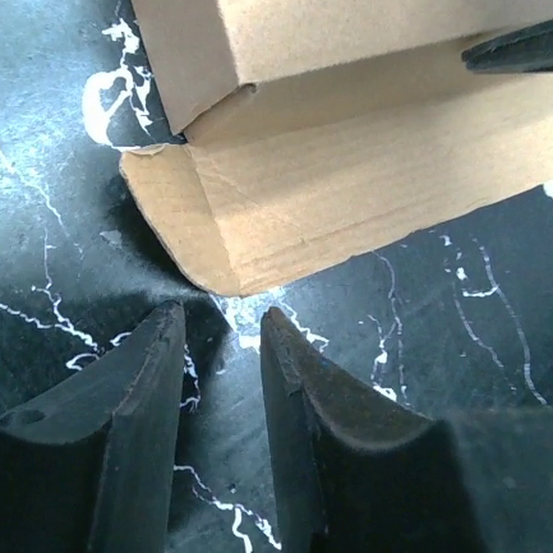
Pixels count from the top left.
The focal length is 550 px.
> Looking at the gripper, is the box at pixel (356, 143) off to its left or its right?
Right
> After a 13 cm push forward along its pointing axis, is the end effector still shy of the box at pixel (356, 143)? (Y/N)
N
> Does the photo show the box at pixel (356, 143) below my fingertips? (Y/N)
N
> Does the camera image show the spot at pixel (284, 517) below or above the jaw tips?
Below
